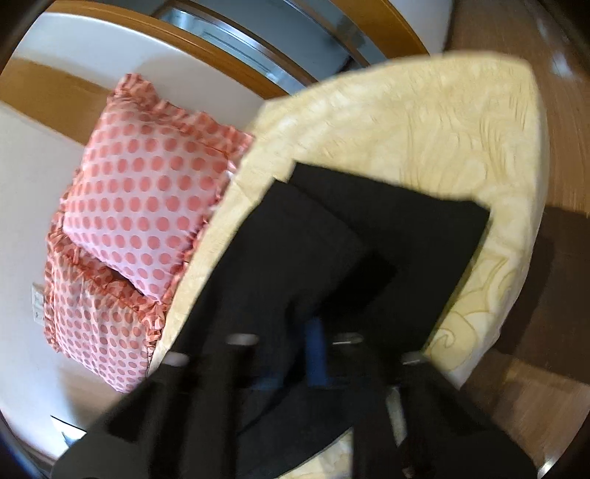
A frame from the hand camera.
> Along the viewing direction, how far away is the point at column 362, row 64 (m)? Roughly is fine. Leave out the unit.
1.02
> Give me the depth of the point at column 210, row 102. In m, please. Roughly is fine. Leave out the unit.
0.50
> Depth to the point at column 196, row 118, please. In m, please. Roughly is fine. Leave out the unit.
0.40
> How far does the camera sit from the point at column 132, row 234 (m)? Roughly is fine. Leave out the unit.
0.37
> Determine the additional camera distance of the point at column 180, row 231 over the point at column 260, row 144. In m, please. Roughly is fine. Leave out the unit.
0.07
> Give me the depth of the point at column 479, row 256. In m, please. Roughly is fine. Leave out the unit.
0.07
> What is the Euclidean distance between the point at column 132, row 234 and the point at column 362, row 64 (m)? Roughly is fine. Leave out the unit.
1.43
